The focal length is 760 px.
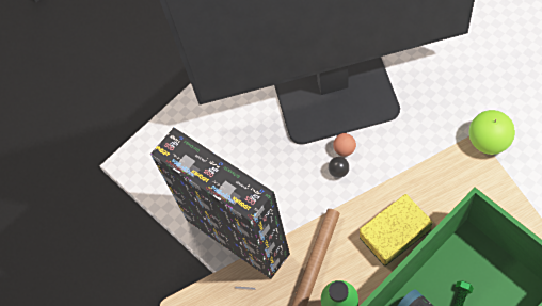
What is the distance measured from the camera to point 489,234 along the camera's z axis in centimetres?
130.4

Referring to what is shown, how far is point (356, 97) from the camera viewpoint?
1.462 m

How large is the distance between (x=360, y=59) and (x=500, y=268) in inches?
17.37

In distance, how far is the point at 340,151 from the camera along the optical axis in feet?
4.564

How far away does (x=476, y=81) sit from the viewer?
1.461m

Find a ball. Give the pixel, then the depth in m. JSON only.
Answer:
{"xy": [345, 144], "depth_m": 1.384}

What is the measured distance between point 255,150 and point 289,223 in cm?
16.3

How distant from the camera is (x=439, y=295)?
1.279 metres

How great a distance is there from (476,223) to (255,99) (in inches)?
19.06

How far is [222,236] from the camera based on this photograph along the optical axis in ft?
4.251

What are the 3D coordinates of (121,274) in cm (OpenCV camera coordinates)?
(-40.3, 32.7, 206.1)

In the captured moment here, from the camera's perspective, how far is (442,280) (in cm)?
128.9

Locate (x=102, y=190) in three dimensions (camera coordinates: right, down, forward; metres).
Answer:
(-0.479, 0.106, 2.182)

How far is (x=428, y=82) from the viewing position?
1471mm

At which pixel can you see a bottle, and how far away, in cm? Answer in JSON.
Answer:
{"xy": [338, 304], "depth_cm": 116.9}

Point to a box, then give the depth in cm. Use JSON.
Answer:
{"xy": [223, 202], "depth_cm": 110.2}
